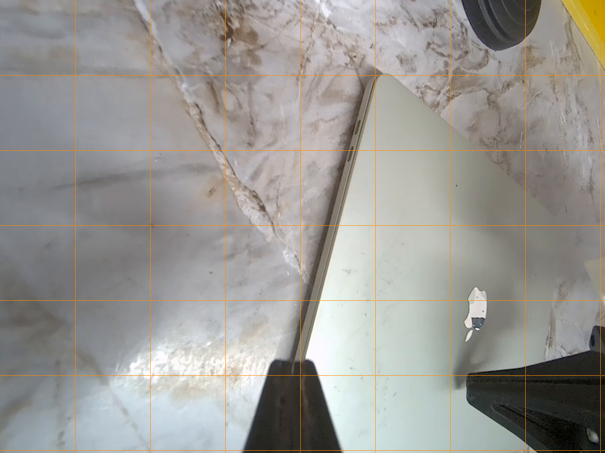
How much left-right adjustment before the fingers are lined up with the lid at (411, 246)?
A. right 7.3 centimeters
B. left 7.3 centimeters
A.

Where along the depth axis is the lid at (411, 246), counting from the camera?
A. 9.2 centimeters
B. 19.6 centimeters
B.

